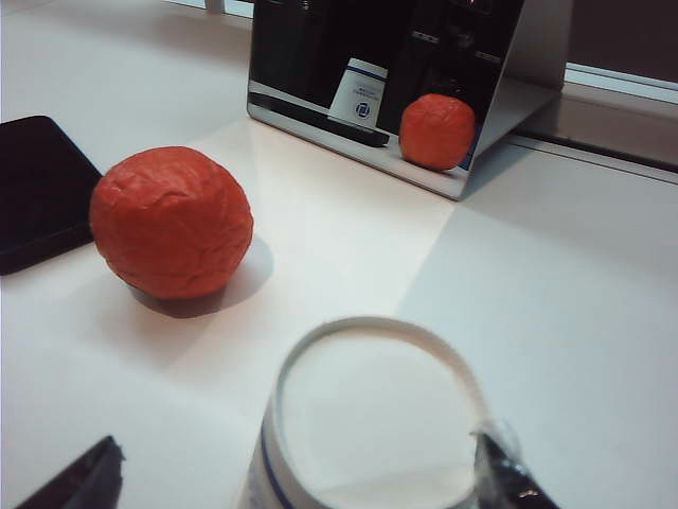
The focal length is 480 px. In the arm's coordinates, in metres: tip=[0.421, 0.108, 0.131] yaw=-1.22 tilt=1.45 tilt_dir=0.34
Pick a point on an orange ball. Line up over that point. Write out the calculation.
Orange ball: at (172, 222)
Spot straight below the gripper: (301, 475)
Error right in the image ≈ -0.066 m
Error up in the image ≈ 0.118 m
Image right, in the arm's axes = (cos(yaw), sin(yaw)) = (cos(-1.22), sin(-1.22)) = (0.344, -0.939)
Image up, in the arm's axes = (-sin(yaw), cos(yaw)) = (0.939, 0.344)
Move = error right × image right + error up × image up = -0.066 × (0.344, -0.939) + 0.118 × (0.939, 0.344) = (0.088, 0.103) m
Target = tip + move = (0.421, 0.108) + (0.088, 0.103) = (0.509, 0.211) m
Distance to move = √(0.088² + 0.103²) = 0.135 m
Lined up already (within 0.02 m)? 0.135 ≥ 0.02, so no
